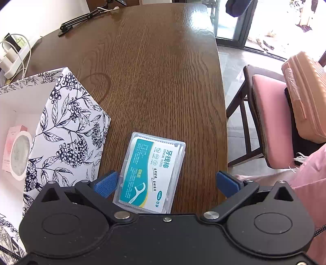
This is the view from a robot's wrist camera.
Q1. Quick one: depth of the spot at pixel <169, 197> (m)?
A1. approximately 0.130 m

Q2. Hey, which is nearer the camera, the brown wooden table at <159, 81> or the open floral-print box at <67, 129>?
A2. the open floral-print box

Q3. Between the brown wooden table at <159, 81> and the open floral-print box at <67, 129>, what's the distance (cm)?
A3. approximately 14.0 cm

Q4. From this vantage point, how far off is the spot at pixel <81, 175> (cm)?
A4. approximately 13.2 cm

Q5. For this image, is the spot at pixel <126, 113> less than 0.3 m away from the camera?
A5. yep

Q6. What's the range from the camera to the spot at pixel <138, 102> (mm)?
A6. approximately 194 mm

